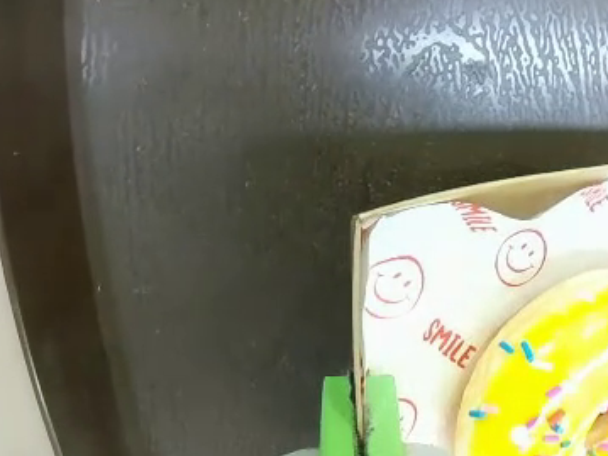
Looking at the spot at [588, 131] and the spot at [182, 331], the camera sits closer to the spot at [588, 131].
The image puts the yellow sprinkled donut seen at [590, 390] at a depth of 15.3 cm.
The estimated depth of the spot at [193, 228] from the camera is 19.4 cm.
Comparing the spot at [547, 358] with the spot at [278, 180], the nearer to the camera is the spot at [547, 358].
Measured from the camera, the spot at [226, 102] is 18.0 cm away.
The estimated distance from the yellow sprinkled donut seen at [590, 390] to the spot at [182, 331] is 13.3 cm.
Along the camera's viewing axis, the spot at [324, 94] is 17.7 cm out.
